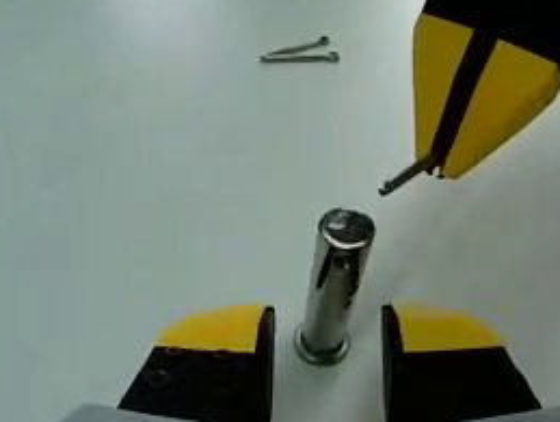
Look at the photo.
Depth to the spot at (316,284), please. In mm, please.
122 millimeters
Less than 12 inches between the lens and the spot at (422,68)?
Yes
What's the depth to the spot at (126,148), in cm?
21.9 centimeters
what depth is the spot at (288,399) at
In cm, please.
14.0 centimeters
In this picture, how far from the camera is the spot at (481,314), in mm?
162 millimeters
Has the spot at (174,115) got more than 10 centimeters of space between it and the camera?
Yes
